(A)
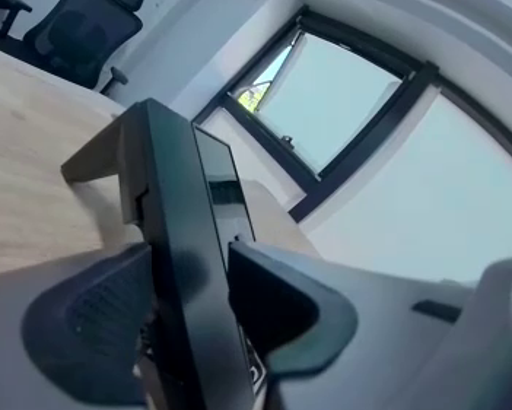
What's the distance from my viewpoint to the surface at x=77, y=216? 4.8 inches
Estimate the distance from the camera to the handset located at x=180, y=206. 4.4 inches
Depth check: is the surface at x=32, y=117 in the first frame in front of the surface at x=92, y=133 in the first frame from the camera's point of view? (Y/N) Y
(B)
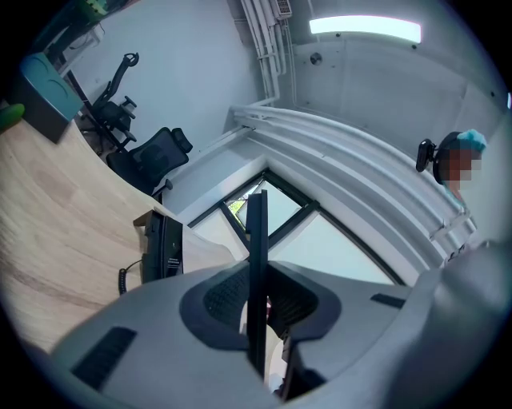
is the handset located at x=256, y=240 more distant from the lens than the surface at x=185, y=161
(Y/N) N
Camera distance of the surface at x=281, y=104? 75.3 inches
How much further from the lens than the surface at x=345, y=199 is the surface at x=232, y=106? 31.0 inches
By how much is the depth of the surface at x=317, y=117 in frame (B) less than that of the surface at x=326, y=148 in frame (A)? 18.3 inches
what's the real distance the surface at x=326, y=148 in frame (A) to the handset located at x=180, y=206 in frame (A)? 52.1 inches
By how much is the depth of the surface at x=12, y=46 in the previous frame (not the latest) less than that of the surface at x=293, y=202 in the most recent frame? 43.1 inches
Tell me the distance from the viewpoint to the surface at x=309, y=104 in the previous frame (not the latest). 52.7 inches
